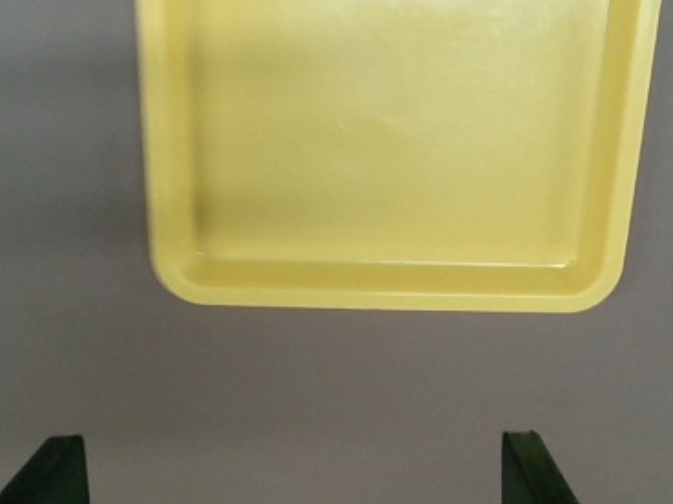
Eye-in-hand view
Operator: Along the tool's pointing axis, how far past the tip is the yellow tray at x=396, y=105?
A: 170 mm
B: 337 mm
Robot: B
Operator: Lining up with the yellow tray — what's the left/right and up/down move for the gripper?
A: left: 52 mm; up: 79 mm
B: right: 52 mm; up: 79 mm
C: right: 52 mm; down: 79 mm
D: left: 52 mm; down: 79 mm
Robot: B
